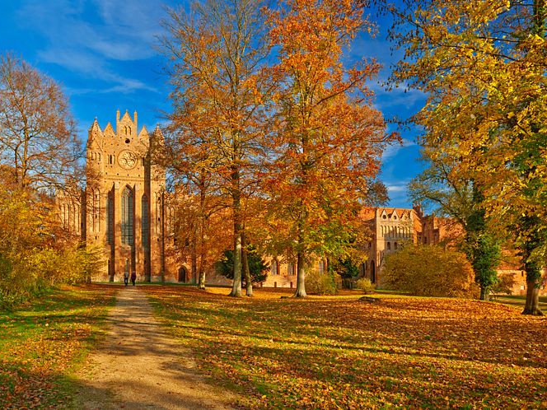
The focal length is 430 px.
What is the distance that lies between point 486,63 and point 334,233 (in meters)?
12.2

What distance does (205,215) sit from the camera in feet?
74.6

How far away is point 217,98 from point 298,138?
4.45 metres

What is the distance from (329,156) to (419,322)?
8.18 metres

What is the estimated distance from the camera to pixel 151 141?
80.8 feet

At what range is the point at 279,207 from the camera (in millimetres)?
19270

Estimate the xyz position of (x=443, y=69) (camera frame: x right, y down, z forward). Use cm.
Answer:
(417, -332, 1051)

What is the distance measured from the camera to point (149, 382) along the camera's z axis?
7.13 meters

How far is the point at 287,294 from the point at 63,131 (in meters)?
18.1

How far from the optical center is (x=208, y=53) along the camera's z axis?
21073 millimetres

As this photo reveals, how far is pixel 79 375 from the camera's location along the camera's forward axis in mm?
7449

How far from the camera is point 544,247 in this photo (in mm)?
14467

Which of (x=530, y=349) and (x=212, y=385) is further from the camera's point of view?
(x=530, y=349)

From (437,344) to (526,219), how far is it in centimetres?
896

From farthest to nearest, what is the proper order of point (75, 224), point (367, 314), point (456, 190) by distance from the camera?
point (75, 224)
point (456, 190)
point (367, 314)

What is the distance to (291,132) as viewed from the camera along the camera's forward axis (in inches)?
781

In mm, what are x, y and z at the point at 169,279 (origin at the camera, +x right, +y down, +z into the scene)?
(-14773, 10561, 60331)

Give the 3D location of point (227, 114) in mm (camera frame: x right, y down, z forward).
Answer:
(-2141, -4219, 19945)

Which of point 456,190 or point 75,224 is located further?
point 75,224

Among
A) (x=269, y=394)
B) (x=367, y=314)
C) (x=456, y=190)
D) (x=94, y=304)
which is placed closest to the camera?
(x=269, y=394)

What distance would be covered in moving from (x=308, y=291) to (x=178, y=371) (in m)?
25.6

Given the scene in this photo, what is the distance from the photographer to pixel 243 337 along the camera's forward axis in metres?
10.8

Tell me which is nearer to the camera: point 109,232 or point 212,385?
point 212,385
